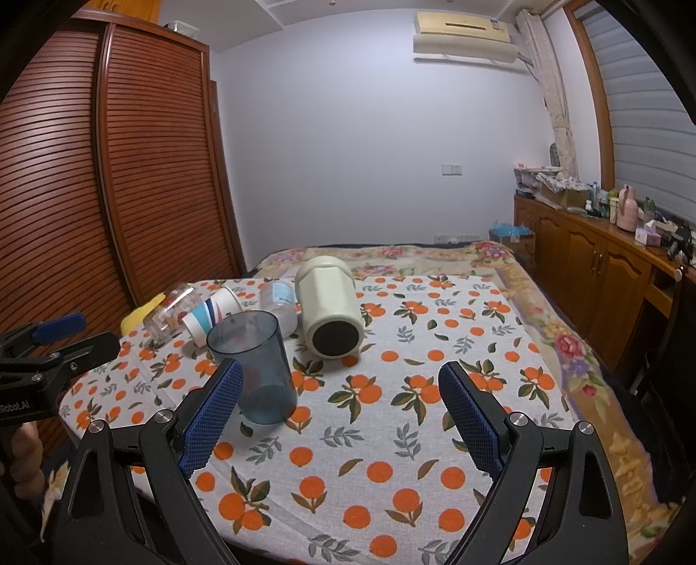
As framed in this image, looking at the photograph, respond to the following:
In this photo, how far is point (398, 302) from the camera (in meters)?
0.43

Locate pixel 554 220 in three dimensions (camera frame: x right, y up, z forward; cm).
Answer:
(139.8, 44.7, 129.0)

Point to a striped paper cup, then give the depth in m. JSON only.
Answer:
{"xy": [211, 313], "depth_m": 0.349}

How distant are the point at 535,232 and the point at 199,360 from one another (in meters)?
2.11

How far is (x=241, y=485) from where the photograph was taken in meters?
0.17

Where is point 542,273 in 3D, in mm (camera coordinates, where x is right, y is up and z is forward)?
(1430, 106, 1499)

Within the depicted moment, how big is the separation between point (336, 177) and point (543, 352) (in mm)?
2006

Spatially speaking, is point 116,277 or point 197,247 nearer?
point 116,277

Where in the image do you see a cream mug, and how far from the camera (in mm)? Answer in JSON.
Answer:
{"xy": [329, 313], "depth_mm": 288}

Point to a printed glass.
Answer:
(167, 311)

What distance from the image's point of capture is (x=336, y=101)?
1.83 metres

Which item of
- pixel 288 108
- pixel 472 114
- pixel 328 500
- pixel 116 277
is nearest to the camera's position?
pixel 328 500

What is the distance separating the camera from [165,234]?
0.93 metres

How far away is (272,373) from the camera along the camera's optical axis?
8.51 inches

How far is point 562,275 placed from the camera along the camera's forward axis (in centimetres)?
125.4

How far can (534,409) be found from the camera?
0.20 meters

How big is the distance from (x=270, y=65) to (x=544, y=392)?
2739 millimetres

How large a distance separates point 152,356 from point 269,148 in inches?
88.24

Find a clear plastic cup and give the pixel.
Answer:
(278, 304)

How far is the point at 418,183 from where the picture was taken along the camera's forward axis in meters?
2.03

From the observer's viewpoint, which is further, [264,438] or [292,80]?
[292,80]
